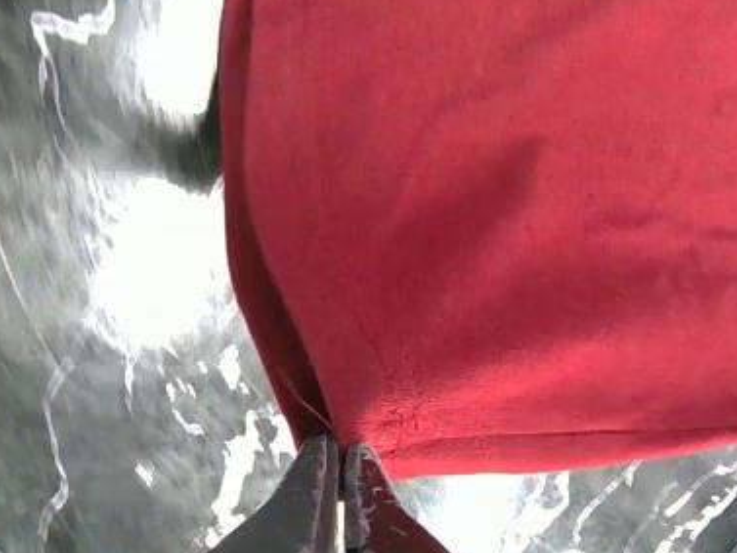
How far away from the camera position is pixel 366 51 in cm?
21.0

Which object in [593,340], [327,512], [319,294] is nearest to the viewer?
[327,512]

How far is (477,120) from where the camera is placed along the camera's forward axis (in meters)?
0.233

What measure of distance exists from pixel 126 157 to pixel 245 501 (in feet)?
0.453

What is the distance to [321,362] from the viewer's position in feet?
0.763

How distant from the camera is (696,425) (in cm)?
33.4

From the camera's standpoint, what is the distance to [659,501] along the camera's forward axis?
1.333 feet

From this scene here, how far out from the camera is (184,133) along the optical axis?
0.201 m

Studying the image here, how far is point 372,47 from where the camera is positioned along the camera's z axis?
0.690 ft

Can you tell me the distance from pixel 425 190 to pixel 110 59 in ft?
0.312

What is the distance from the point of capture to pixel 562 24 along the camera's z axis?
0.759 ft

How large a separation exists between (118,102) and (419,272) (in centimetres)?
10.1

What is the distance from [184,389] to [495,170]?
119 millimetres

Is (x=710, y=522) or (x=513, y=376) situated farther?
(x=710, y=522)

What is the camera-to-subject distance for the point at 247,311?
8.84 inches

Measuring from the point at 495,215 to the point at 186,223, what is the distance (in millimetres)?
96

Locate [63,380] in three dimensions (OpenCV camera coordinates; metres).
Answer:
(-0.090, 0.030, 0.219)

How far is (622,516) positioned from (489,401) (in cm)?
18.0

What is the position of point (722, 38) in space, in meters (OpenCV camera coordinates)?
(0.116, -0.078, 0.260)

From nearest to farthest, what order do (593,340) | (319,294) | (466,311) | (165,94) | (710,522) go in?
(165,94) → (319,294) → (466,311) → (593,340) → (710,522)

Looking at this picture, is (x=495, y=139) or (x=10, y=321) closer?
(x=10, y=321)

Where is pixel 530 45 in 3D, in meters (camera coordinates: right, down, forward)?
(0.047, -0.067, 0.230)

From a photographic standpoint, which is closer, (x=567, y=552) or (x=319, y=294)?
(x=319, y=294)
